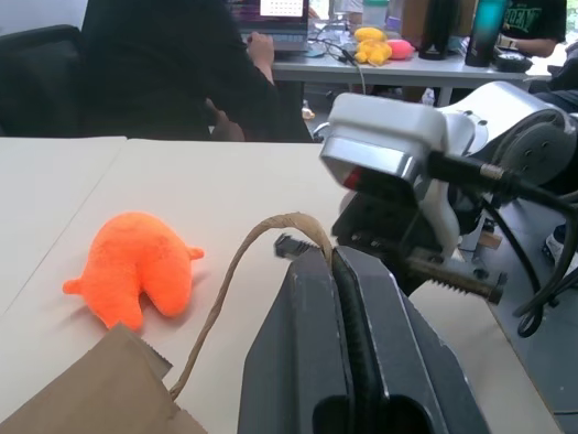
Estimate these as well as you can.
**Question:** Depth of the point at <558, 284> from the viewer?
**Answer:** ~30.9 centimetres

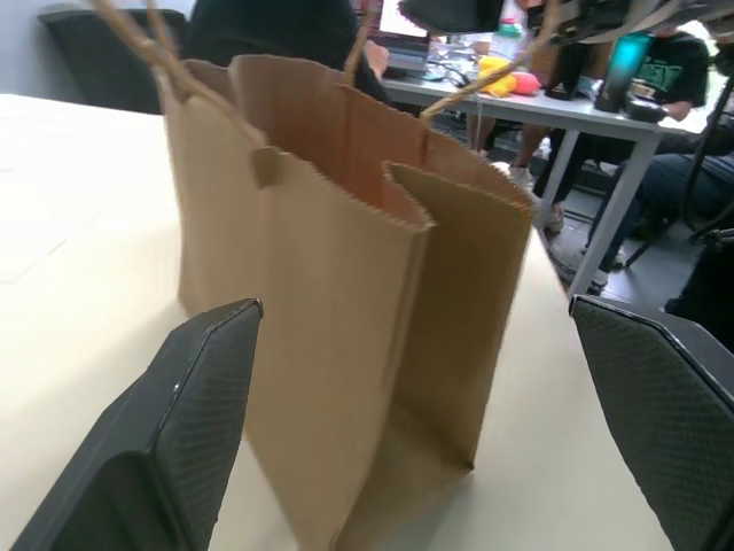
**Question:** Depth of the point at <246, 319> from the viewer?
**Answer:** ~9.1 centimetres

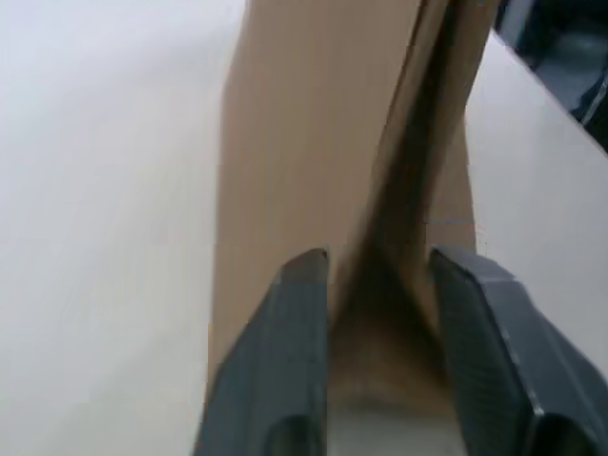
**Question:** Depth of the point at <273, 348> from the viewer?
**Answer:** ~6.4 centimetres

